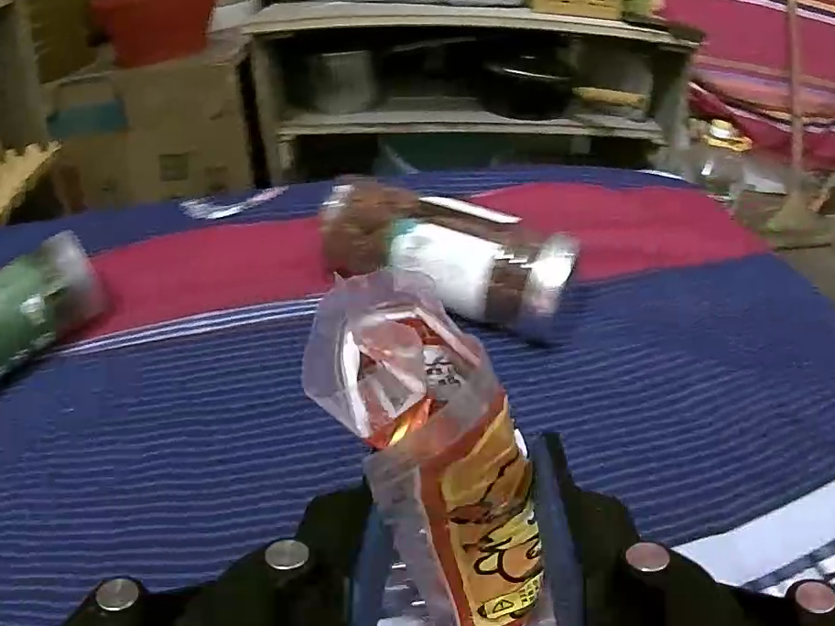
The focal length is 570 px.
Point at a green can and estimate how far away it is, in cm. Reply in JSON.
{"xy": [45, 293], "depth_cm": 25.6}
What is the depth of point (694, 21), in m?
1.189
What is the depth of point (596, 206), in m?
0.392
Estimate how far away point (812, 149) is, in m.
1.396
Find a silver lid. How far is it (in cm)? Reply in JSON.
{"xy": [548, 276], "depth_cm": 26.5}
